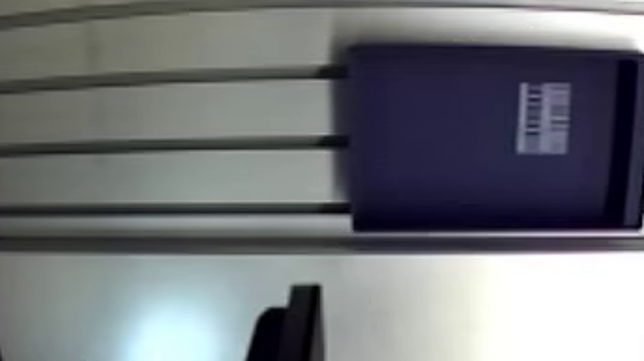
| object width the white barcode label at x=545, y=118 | 4 centimeters |
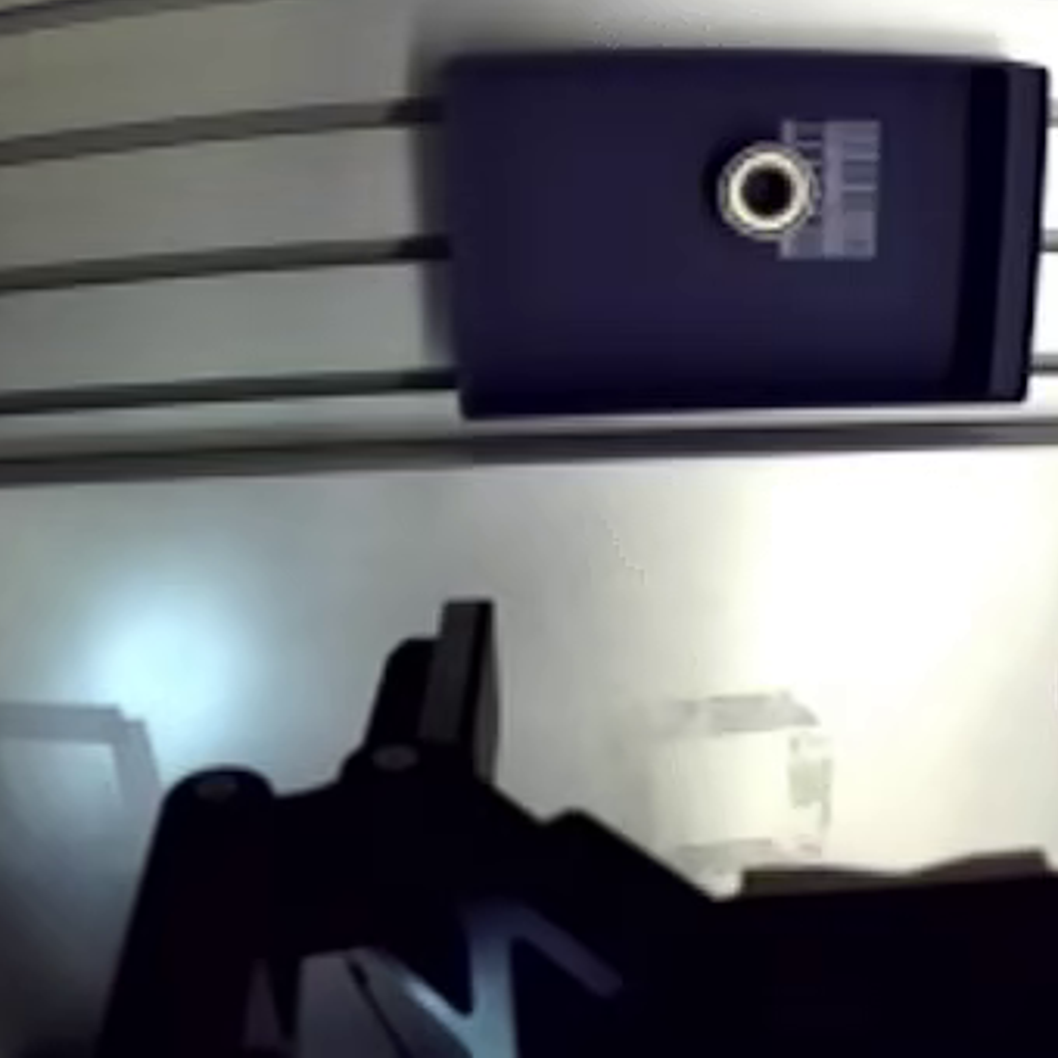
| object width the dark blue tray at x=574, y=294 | 13 centimeters |
